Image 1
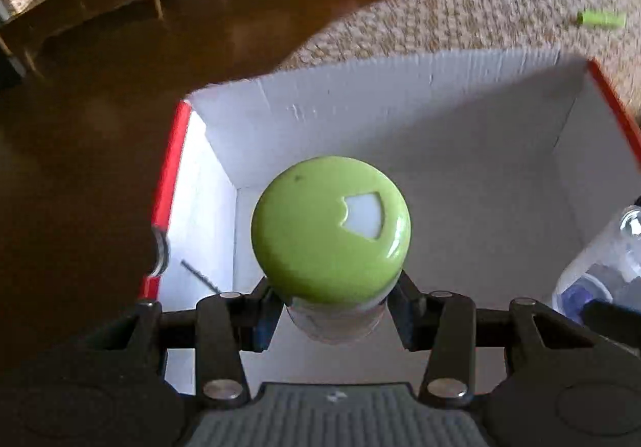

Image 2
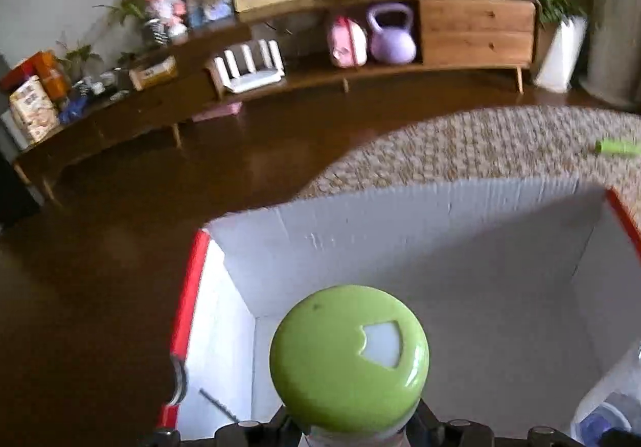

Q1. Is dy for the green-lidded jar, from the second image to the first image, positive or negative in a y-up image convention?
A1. positive

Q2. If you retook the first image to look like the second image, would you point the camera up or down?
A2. up

